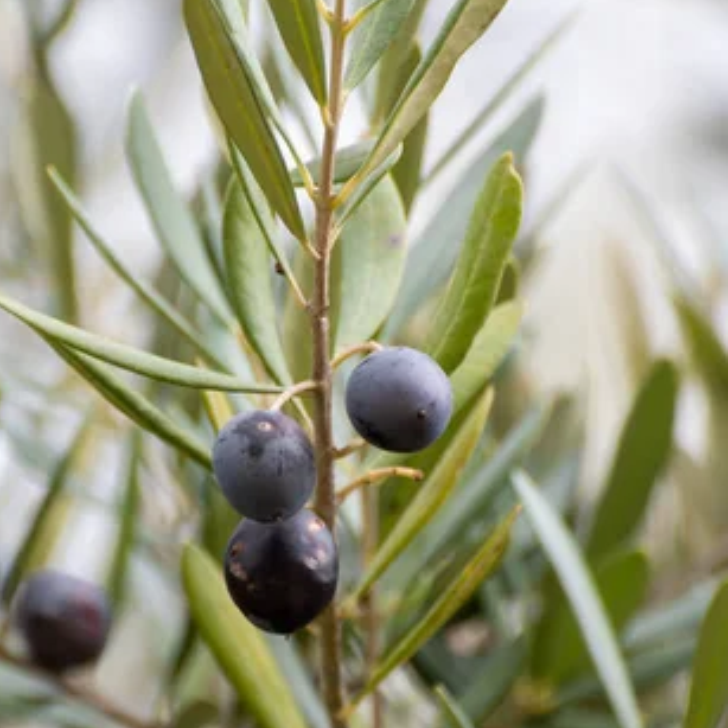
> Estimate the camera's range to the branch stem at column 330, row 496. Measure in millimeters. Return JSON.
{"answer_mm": 327}
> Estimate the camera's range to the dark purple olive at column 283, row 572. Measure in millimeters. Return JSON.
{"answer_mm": 319}
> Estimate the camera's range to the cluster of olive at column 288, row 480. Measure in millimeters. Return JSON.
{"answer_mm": 307}
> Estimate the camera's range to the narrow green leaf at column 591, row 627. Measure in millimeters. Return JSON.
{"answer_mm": 372}
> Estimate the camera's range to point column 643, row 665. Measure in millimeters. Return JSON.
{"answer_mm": 420}
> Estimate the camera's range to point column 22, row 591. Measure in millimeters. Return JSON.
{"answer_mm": 447}
